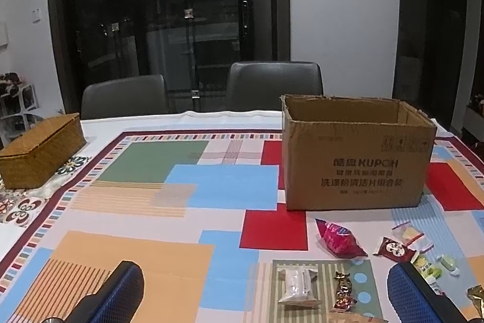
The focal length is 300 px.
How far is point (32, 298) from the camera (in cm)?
30.2
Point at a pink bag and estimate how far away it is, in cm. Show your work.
Location: (338, 237)
Edges: (327, 250), (349, 230)
Apparent span = √((349 − 327)² + (250 − 230)²) = 30 px
Real span ≈ 4.0 cm
Depth = focal length × real span / apparent span = 300 × 4.0 / 30 = 40.0 cm
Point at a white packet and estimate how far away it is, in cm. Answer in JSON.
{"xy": [300, 285], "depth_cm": 31.9}
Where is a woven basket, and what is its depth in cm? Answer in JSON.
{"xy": [40, 150], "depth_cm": 55.8}
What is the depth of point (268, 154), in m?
0.66
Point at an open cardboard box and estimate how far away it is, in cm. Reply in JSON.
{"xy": [358, 161], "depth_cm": 42.2}
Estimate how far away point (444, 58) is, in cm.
265.2
